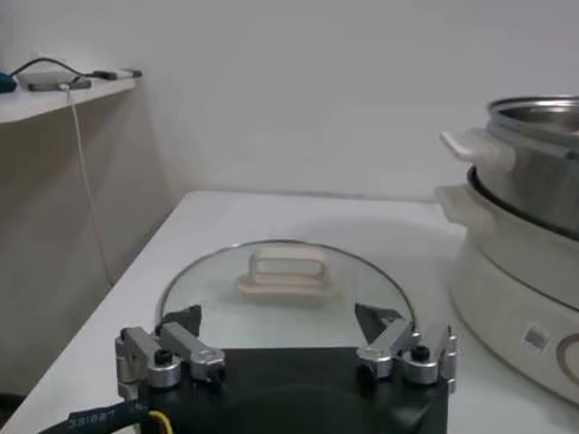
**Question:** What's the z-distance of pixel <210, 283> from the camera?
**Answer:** 0.471 m

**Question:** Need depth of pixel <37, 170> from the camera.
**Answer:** 0.769 m

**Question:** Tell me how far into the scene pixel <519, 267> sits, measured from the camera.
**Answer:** 0.345 m

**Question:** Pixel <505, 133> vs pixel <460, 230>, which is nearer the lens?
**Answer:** pixel <505, 133>

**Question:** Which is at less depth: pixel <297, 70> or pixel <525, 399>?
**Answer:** pixel <525, 399>

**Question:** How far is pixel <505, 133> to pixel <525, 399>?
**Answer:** 0.228 m

